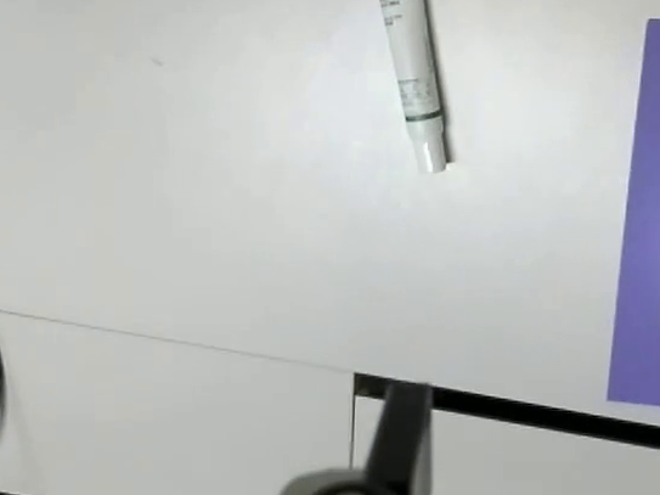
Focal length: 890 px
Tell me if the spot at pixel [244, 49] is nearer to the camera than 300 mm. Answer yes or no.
No
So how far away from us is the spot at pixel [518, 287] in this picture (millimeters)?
I'd say 597 mm.
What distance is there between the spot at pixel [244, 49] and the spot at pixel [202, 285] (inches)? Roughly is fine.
Just about 7 in.
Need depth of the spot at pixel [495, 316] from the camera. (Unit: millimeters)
610 mm, roughly.
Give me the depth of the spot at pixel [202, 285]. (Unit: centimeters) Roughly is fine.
68 cm, roughly.
